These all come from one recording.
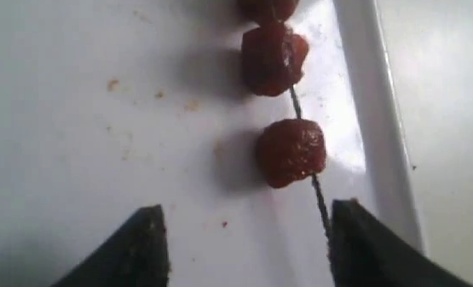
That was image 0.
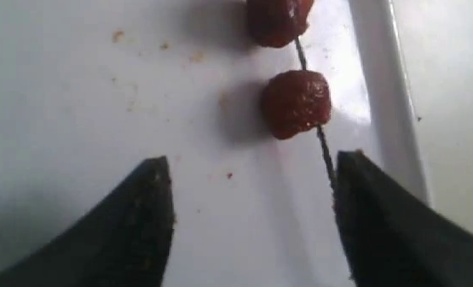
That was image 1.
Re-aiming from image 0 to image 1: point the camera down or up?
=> down
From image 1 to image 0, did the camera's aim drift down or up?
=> up
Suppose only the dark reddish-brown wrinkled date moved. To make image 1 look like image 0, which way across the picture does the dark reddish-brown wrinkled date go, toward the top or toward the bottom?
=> toward the bottom
